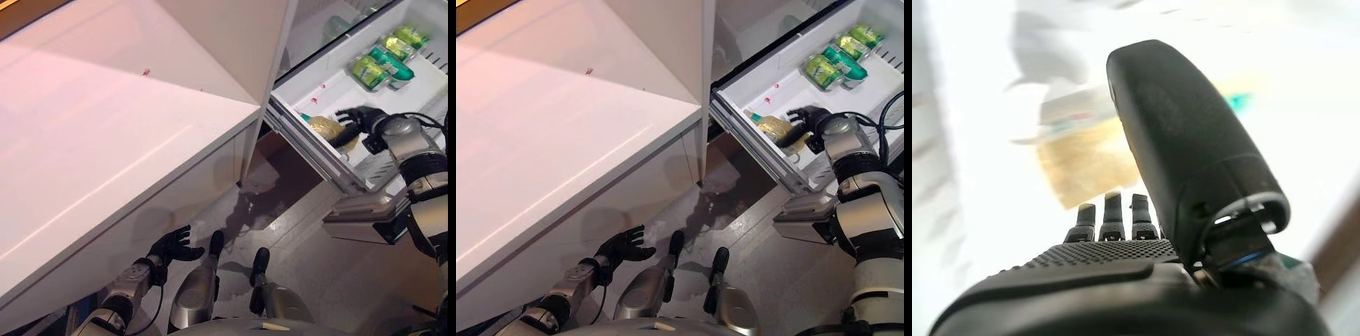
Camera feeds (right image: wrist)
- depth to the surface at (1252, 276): 4.8 centimeters.
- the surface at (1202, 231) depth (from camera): 5.2 centimeters.
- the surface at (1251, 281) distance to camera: 4.8 centimeters.
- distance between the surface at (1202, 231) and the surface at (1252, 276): 1.4 centimeters.
